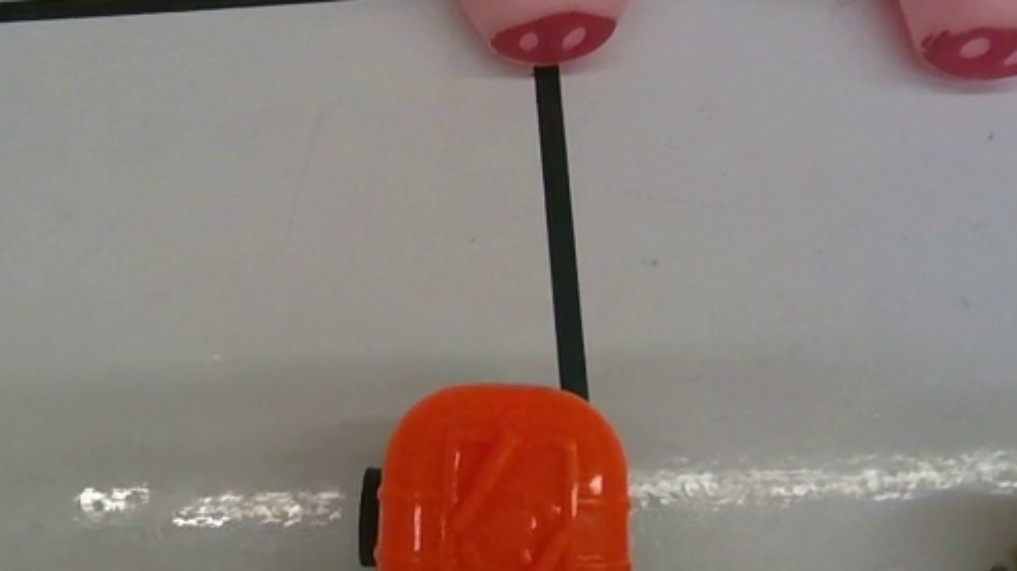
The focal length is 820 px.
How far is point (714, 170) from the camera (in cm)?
12.2
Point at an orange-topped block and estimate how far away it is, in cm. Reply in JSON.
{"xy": [502, 539], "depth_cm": 7.9}
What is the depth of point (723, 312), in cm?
11.8
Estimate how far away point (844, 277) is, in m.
0.118
